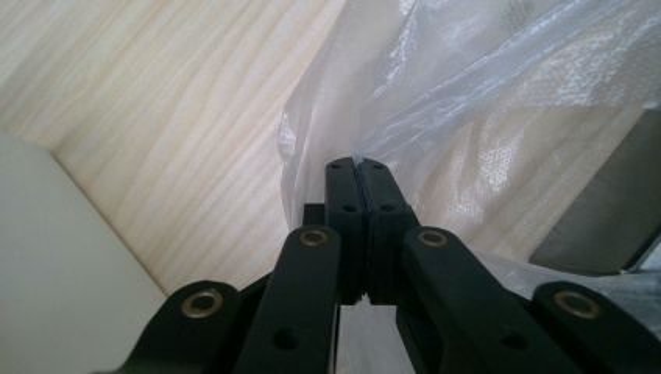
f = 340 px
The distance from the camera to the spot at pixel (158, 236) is 6 in.
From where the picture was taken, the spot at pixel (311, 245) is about 3 in away.
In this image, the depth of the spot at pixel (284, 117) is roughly 6 in.
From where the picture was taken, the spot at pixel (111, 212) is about 6 in away.
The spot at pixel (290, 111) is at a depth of 6 in.
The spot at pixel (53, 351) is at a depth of 3 in.
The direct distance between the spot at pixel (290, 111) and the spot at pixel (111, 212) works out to 4 in.
